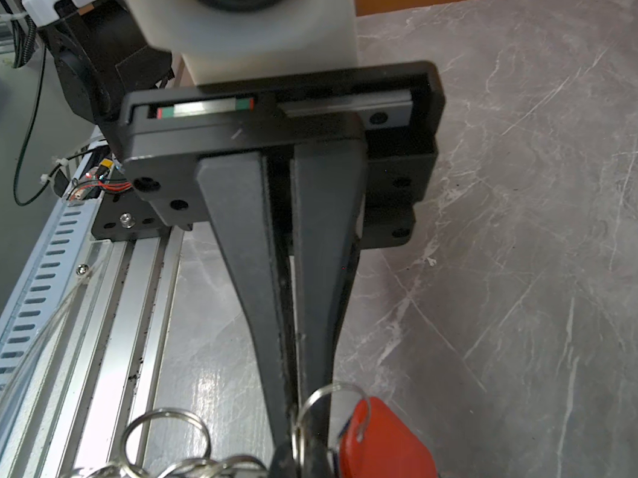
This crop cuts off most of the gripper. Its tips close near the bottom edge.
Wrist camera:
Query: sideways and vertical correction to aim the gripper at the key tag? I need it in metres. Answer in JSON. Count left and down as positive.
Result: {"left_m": -0.023, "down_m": 0.004}
